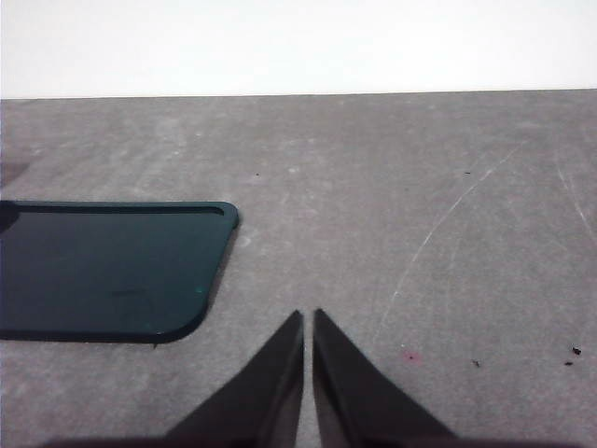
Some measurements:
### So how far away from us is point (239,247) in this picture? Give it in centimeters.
34.9 cm.

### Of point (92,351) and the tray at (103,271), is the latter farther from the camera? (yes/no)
Yes.

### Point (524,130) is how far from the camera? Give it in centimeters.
54.0 cm.

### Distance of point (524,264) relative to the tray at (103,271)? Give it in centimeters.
32.1 cm.

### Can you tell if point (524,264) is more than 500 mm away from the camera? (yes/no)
No.

